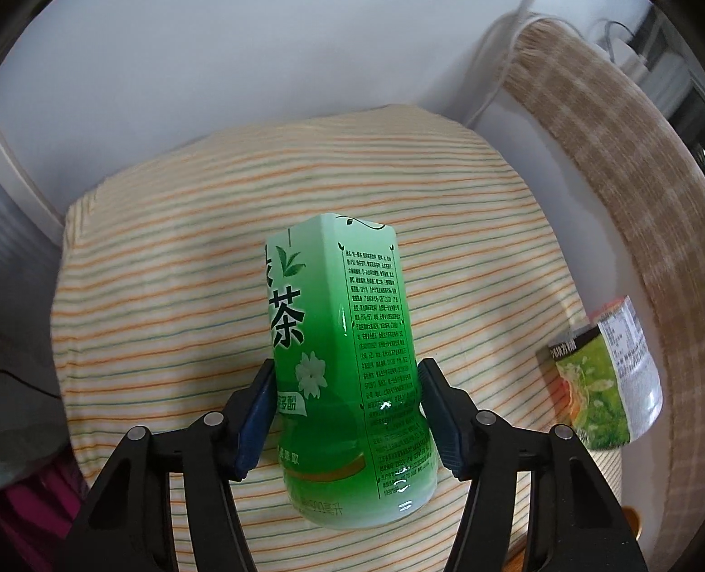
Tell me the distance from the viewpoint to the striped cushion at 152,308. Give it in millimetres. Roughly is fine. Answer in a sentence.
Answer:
The striped cushion at 152,308 sits about 143 mm away.
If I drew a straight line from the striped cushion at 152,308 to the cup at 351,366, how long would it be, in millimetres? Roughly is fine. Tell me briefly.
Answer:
approx 138 mm
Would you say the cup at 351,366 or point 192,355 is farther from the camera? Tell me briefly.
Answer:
Farther: point 192,355
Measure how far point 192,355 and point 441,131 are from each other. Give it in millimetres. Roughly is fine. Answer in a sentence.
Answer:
They're about 316 mm apart.
